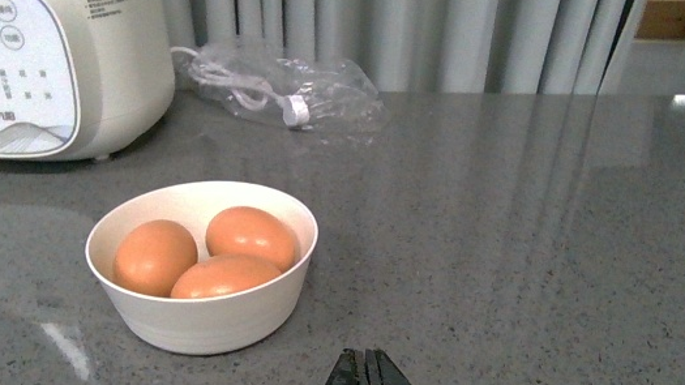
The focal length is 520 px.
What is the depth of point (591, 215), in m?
0.389
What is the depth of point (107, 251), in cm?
27.1
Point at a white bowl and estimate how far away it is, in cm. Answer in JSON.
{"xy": [225, 323], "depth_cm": 23.7}
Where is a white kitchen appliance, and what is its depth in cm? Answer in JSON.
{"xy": [30, 52], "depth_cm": 37.4}
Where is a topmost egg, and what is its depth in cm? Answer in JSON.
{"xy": [239, 229], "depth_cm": 28.7}
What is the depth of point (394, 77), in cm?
67.2
